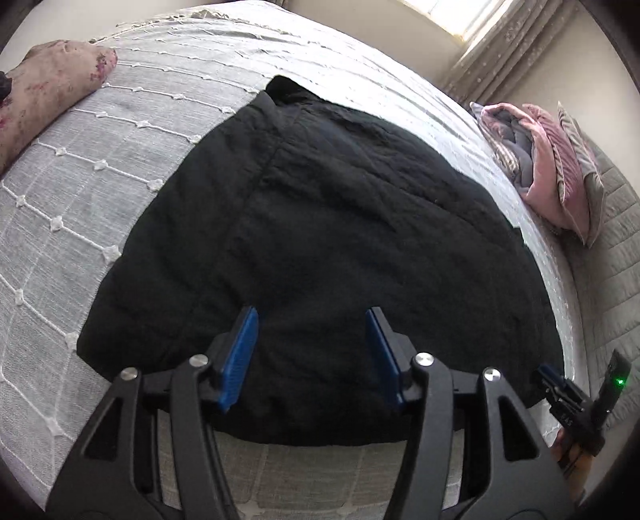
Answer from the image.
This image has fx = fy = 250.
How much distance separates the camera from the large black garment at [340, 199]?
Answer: 19.1 cm
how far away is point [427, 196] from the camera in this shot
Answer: 24.1 cm
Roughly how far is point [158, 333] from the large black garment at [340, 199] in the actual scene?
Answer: 15.7 cm
